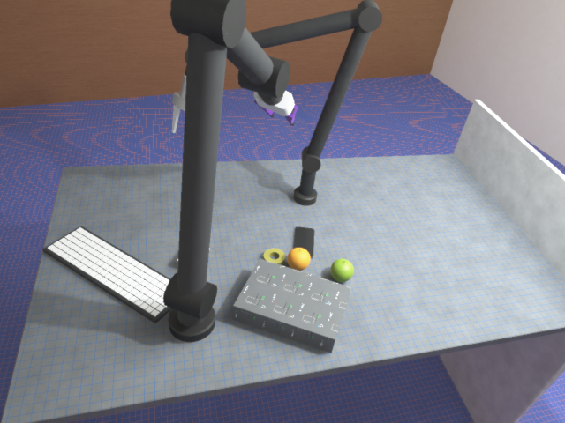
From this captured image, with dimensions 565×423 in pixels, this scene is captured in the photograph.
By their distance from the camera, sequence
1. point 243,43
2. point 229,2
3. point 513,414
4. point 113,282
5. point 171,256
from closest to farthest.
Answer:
point 229,2 < point 243,43 < point 113,282 < point 171,256 < point 513,414

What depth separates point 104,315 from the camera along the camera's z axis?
3.986 feet

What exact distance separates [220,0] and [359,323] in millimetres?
899

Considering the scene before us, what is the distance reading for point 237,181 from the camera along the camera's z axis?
5.645 ft

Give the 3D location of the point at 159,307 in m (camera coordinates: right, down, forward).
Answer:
(-0.327, 0.256, 1.229)

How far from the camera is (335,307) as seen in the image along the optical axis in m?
1.221

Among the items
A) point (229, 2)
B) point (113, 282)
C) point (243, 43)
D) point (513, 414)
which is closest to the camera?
point (229, 2)

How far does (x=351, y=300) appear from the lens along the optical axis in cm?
132.1

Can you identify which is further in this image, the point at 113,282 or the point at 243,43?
the point at 113,282

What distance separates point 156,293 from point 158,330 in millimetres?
113

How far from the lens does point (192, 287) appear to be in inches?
42.67

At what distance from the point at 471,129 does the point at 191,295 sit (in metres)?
1.440

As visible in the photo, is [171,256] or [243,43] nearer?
[243,43]

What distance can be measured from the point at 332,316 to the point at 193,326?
360 mm

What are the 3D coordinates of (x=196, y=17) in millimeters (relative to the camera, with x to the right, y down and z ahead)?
(-143, -326, 766)

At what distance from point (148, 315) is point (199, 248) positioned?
0.310m

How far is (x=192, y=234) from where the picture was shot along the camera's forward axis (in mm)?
1005

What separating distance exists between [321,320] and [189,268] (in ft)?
1.237

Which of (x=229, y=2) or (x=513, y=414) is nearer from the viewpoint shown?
(x=229, y=2)

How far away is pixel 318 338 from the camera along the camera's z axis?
45.73 inches

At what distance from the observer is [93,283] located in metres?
1.289

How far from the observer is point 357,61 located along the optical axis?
1.311 metres

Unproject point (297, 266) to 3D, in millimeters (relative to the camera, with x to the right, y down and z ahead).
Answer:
(45, 167, 1359)
